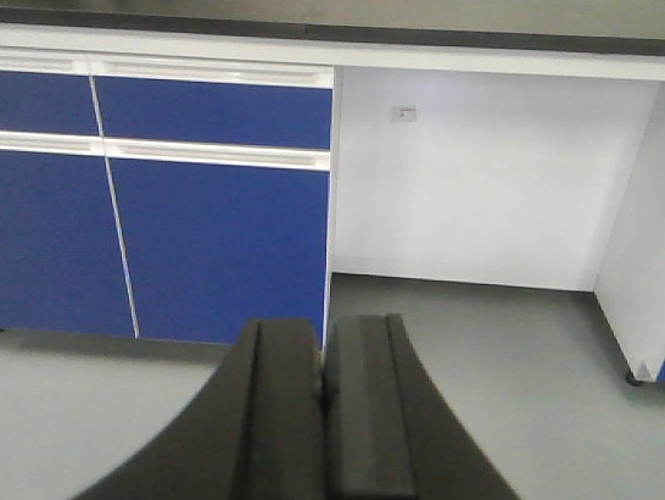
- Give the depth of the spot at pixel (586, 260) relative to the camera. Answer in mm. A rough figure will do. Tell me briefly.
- Roughly 1469 millimetres from the viewpoint.
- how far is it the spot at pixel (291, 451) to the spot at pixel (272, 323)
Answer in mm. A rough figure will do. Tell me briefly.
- 33 millimetres or so.
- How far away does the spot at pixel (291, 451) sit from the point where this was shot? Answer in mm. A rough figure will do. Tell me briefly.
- That's 82 millimetres.
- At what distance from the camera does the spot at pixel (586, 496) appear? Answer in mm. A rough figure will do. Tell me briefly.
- Approximately 1074 millimetres.
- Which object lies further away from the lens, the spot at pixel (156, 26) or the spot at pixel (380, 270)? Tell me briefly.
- My answer is the spot at pixel (380, 270).
